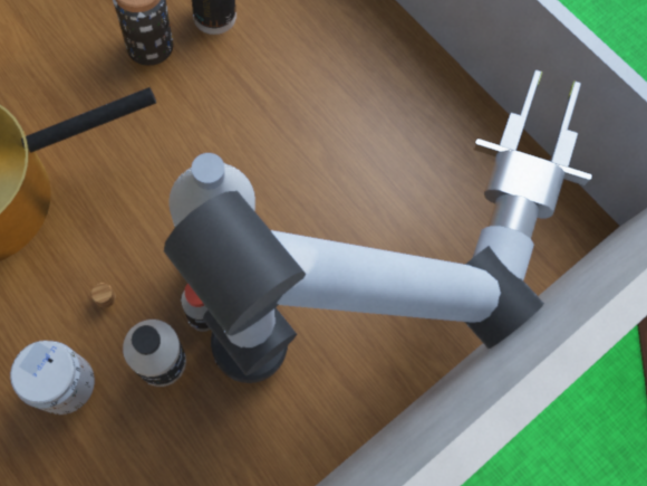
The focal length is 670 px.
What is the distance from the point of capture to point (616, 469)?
1.569 metres

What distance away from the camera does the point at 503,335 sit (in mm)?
691

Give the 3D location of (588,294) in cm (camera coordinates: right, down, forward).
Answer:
(20.9, 4.0, 55.0)

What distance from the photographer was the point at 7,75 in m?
0.962

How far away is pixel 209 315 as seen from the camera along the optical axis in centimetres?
74.5

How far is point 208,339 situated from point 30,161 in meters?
0.316

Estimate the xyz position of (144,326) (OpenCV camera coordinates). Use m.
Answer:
(-0.193, 0.090, 0.719)

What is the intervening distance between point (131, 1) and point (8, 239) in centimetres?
34.8

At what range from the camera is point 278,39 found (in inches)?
40.57

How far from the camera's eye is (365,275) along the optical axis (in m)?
0.561

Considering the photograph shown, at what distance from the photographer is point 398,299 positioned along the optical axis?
1.954 ft

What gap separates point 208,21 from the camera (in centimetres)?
99.4
